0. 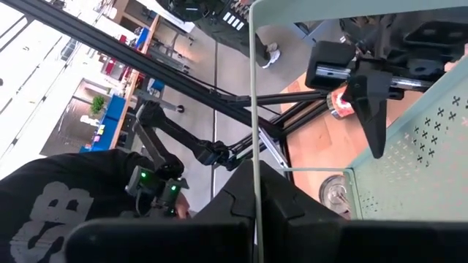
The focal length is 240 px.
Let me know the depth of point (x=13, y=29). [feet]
8.4 feet
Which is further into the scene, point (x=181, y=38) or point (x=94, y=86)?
point (x=181, y=38)
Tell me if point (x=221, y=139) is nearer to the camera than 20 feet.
yes
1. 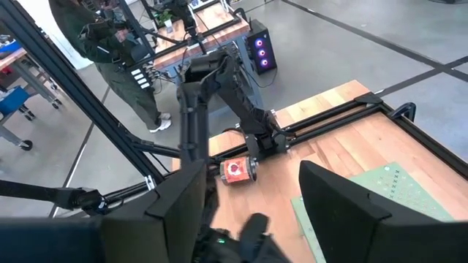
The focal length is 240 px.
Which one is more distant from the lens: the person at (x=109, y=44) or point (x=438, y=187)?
the person at (x=109, y=44)
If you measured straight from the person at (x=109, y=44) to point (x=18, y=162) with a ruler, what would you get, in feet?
9.0 feet
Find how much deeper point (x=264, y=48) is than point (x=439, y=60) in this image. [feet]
2.1 feet
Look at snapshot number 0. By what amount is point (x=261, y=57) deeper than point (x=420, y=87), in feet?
7.5 feet
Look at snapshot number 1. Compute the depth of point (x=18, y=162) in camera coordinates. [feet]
10.6 feet
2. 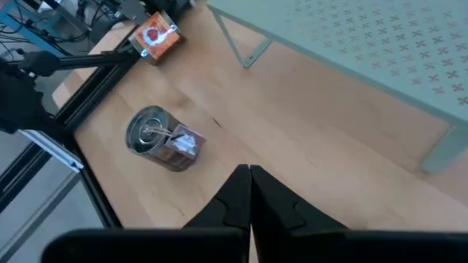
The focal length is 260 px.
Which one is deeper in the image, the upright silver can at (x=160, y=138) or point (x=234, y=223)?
the upright silver can at (x=160, y=138)
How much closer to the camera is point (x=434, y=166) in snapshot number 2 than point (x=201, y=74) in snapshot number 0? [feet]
13.4 feet
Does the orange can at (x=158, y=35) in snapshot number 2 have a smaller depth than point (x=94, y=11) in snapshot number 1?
yes
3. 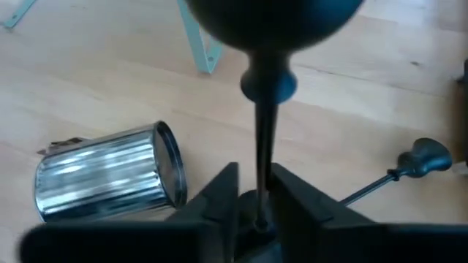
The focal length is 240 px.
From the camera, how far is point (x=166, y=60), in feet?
0.9 feet
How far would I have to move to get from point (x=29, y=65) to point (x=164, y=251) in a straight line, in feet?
1.2 feet
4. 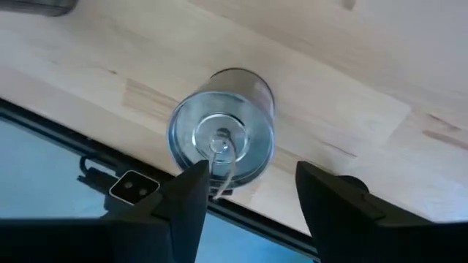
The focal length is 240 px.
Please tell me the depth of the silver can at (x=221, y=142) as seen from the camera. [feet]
0.5 feet
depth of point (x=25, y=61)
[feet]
0.9 feet
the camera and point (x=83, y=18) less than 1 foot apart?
yes
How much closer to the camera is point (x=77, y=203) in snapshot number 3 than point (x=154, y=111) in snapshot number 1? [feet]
7.6 feet
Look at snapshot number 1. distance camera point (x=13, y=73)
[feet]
13.1 feet
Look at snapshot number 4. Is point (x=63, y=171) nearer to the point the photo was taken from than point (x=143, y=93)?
no
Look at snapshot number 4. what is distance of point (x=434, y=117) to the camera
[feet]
0.7 feet
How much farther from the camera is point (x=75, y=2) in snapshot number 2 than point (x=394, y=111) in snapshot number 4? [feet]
6.7 feet
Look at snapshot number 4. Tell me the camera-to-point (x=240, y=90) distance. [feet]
0.5 feet
